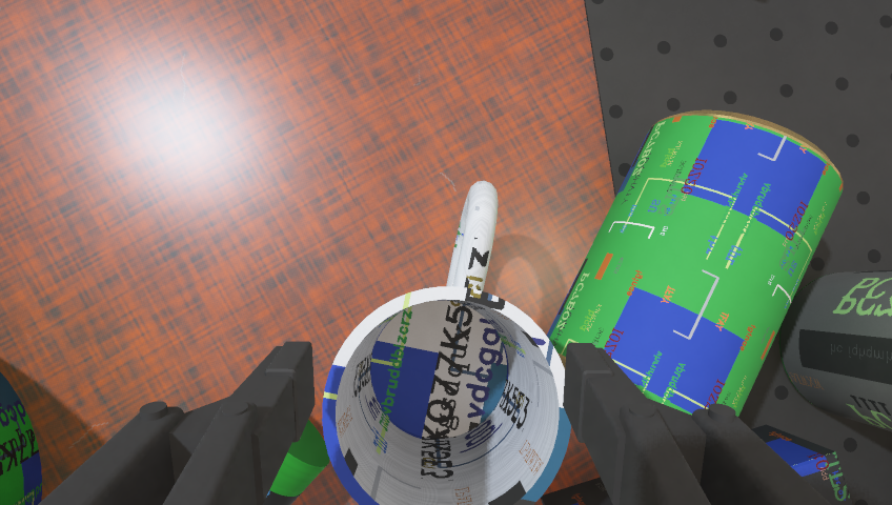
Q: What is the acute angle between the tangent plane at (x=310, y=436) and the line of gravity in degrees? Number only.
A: 0
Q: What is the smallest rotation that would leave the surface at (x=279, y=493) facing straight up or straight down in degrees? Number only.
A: 44
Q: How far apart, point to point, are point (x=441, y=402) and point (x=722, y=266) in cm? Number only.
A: 12.9
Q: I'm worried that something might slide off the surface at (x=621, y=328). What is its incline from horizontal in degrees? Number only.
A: 41
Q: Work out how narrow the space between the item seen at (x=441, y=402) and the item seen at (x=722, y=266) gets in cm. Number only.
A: 0.5
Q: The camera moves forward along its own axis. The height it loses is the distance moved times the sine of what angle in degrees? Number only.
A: 85
